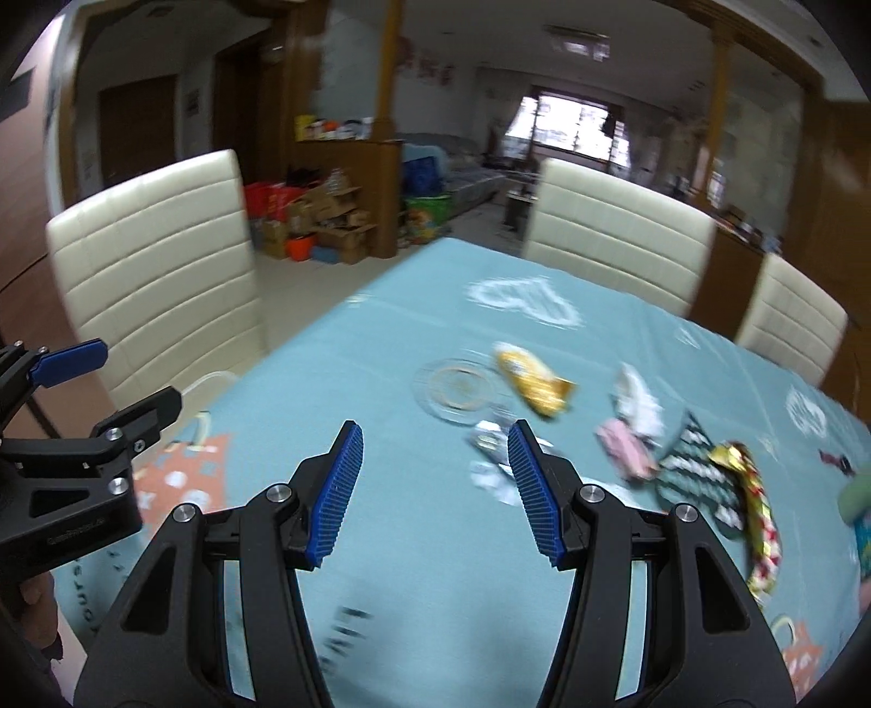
Question: From where this photo was taken, how far away is the silver foil wrapper?
Options: 268 millimetres | 517 millimetres
Answer: 268 millimetres

Question: What's the physical length of the yellow snack packet?
Options: 9 millimetres | 19 millimetres | 41 millimetres | 89 millimetres
Answer: 89 millimetres

Question: Guess how far the yellow snack packet is from the lens.
Options: 143 millimetres | 299 millimetres
Answer: 299 millimetres

